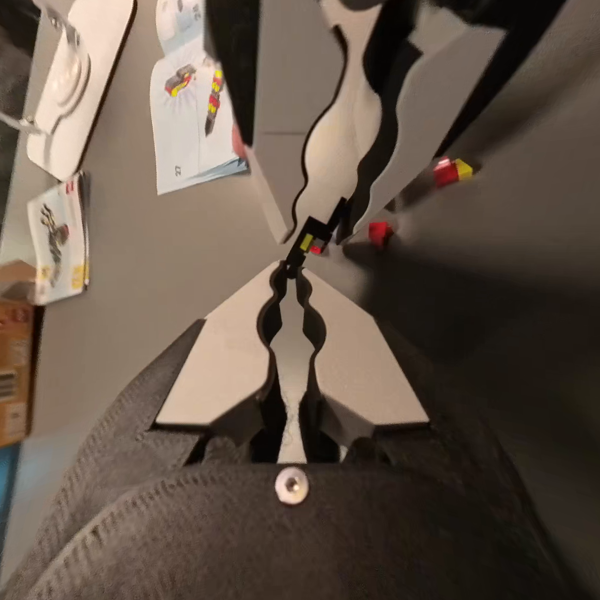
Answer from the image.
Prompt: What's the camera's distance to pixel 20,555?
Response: 30.4 centimetres

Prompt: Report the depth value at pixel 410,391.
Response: 7.3 centimetres

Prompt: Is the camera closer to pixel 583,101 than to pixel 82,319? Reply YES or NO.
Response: YES

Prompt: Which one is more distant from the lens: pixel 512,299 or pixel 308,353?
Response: pixel 308,353

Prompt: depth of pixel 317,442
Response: 16.5 centimetres

